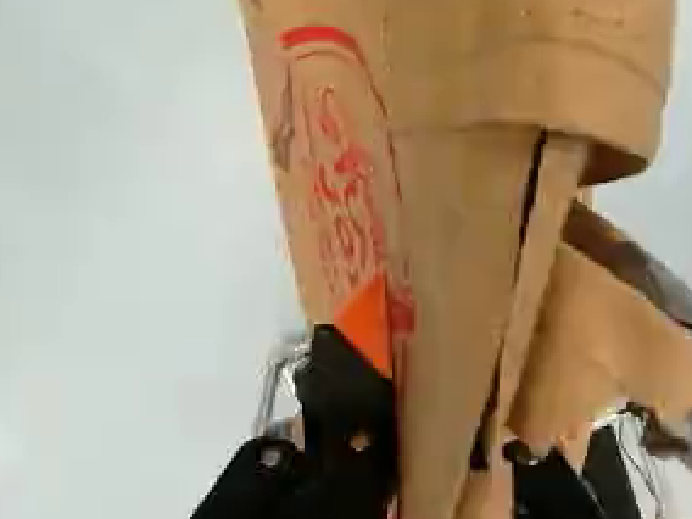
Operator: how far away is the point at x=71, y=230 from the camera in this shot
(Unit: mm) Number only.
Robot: 1185
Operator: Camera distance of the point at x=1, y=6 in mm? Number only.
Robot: 1039
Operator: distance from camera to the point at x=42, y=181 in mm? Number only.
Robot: 1150
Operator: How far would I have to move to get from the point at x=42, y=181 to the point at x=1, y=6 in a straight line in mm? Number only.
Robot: 320
